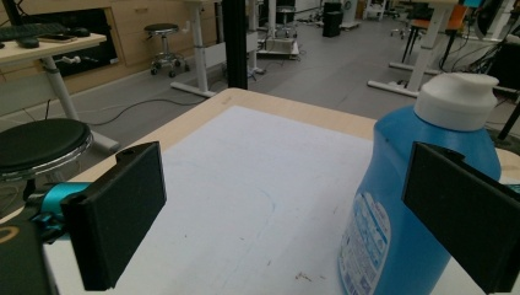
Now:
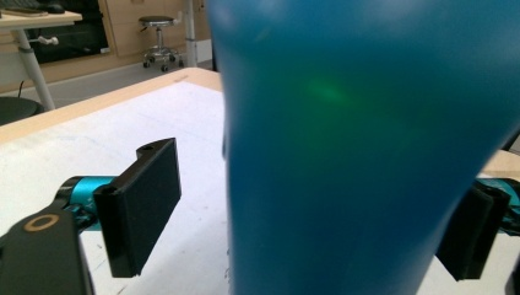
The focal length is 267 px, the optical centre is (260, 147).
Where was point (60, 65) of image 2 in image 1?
[74, 79]
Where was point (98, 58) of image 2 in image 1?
[108, 68]
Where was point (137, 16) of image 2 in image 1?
[143, 25]
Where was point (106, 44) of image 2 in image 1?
[114, 55]
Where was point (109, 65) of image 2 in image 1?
[119, 75]
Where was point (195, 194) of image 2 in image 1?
[286, 201]
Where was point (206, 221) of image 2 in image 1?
[302, 219]
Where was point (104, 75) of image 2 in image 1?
[116, 85]
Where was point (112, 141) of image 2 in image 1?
[209, 164]
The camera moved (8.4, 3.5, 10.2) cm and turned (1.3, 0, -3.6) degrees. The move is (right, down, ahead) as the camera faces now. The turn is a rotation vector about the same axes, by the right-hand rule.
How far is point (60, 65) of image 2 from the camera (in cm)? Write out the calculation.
Same point in image 1: (74, 79)
Lens distortion: small
With the camera's turn undone = (74, 79) rotated by (-1.3, 0, 3.6) degrees = (80, 74)
Disparity in x = 80 - 60 = 20 px
Pixels from centre = 80 - 260 = -180 px
Depth = (focal length · move right - pixels from centre · move ahead) / disparity = (267 · 8.4 - (-180) · 10.2) / 20 = (2242.8 - (-1836)) / 20 = 4078.8 / 20 = 203.9 cm
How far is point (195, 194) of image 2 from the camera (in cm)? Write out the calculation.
Same point in image 1: (286, 201)
Lens distortion: small
With the camera's turn undone = (286, 201) rotated by (-1.3, 0, 3.6) degrees = (282, 209)
Disparity in x = 282 - 195 = 87 px
Pixels from centre = 282 - 260 = 22 px
Depth = (focal length · move right - pixels from centre · move ahead) / disparity = (267 · 8.4 - 22 · 10.2) / 87 = (2242.8 - 224.4) / 87 = 2018.4 / 87 = 23.2 cm
